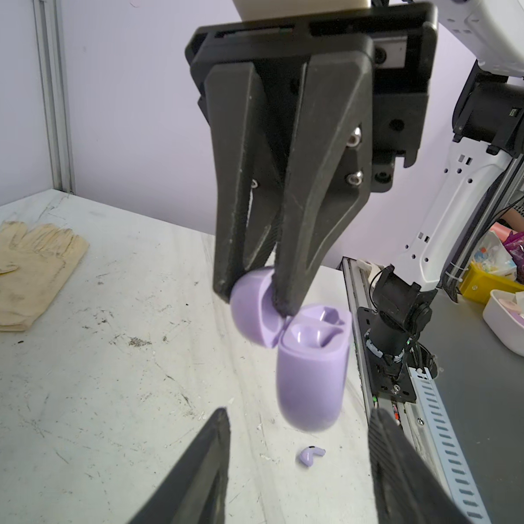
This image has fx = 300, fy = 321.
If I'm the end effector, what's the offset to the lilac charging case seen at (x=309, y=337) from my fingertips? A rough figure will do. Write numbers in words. Three millimetres right, twenty-three millimetres up, thirteen millimetres forward
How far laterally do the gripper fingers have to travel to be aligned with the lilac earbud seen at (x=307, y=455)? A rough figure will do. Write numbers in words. Seven millimetres right
